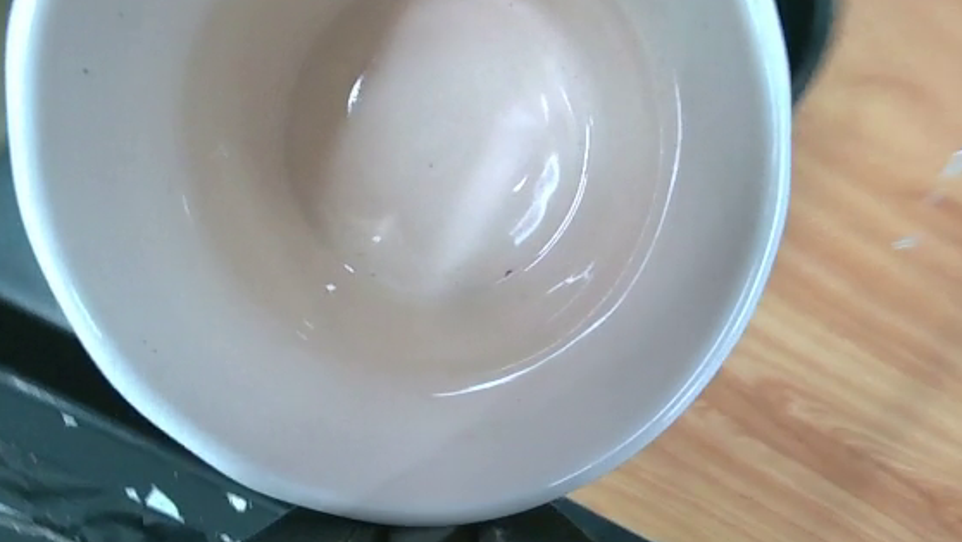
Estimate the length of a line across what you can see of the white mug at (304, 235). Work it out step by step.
Actual size ≈ 9.0 cm
Opposite edges: (30, 235), (780, 235)
Size in pixels = 780 − 30 = 750 px
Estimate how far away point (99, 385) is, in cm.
21.4
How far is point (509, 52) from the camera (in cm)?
13.2
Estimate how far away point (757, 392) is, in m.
0.25
